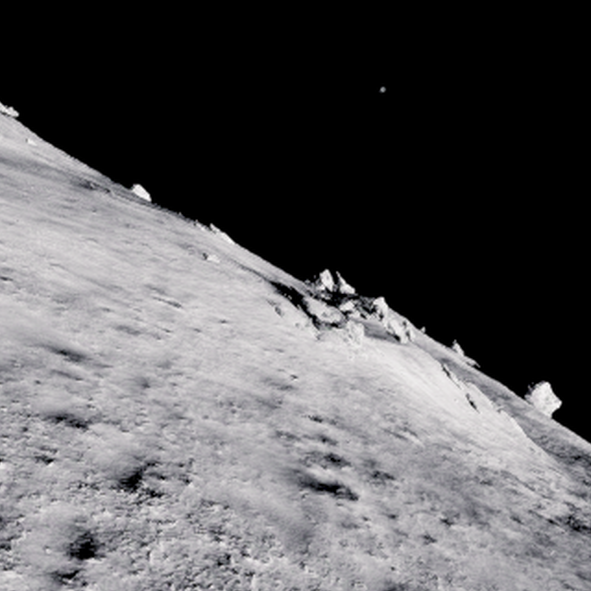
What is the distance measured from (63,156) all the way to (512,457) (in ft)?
72.6

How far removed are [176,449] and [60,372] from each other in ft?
5.98

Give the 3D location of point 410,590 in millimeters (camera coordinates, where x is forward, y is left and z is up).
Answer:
(7785, -1198, -3289)

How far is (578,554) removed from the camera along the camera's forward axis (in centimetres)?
1415

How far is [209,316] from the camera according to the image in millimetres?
14316

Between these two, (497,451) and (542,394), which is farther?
(542,394)

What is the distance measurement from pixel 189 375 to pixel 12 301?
10.8 feet

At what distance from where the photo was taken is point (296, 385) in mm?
13665

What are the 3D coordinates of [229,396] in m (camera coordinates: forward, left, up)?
(10.70, 1.22, -1.71)

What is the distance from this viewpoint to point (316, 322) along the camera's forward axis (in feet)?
62.3

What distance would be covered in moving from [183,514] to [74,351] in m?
3.34

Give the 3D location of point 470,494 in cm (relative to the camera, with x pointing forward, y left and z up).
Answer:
(1364, -331, -385)

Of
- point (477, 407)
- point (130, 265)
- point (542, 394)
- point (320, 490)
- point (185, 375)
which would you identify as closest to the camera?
point (320, 490)

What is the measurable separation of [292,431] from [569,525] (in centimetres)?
925

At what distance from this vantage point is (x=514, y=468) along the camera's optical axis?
759 inches

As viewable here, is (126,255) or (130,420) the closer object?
(130,420)

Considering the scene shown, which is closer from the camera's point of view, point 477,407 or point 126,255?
point 126,255

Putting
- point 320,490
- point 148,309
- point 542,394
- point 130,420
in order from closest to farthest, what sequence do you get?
point 130,420, point 320,490, point 148,309, point 542,394

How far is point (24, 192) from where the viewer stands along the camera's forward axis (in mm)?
15345

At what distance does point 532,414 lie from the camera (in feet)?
138

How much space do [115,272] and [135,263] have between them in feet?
4.56

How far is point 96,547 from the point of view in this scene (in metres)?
4.99

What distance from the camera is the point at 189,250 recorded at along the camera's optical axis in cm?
1858
